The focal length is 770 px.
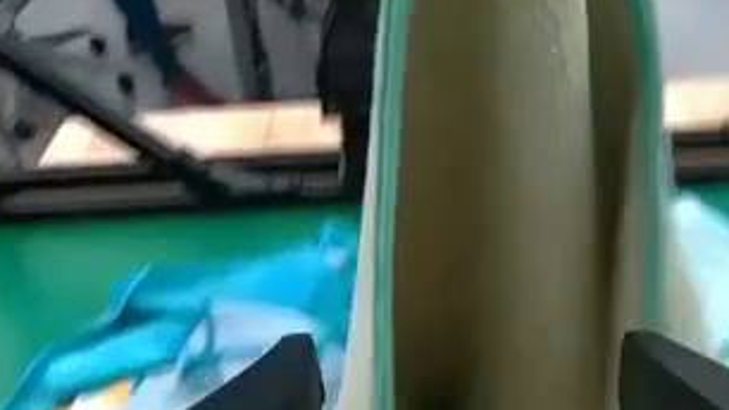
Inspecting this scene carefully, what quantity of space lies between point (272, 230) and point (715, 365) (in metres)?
0.591

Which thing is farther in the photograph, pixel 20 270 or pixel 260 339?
pixel 20 270

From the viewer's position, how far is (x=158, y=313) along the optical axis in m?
0.567

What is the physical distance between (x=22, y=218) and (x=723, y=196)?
61.7 centimetres

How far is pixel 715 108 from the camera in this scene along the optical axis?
745 millimetres

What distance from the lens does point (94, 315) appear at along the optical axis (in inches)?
23.63

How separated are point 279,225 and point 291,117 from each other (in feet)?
0.596

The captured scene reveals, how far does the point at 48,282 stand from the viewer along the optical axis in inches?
25.17

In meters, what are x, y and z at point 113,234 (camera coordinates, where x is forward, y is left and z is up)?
(0.684, 0.219, -0.027)

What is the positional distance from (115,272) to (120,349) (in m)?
0.119

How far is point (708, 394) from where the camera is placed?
0.081m

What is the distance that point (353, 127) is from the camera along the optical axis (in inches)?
26.44

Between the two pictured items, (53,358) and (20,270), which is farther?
(20,270)

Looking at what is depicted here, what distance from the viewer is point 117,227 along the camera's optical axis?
69.4cm

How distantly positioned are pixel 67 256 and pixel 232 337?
221 mm

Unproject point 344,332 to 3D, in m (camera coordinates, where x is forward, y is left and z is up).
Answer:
(0.519, 0.013, -0.086)

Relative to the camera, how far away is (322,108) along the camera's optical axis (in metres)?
0.647

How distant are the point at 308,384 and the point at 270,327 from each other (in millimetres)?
439

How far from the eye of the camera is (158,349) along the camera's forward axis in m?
0.532

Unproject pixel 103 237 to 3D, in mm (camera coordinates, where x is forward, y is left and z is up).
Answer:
(682, 227, -29)
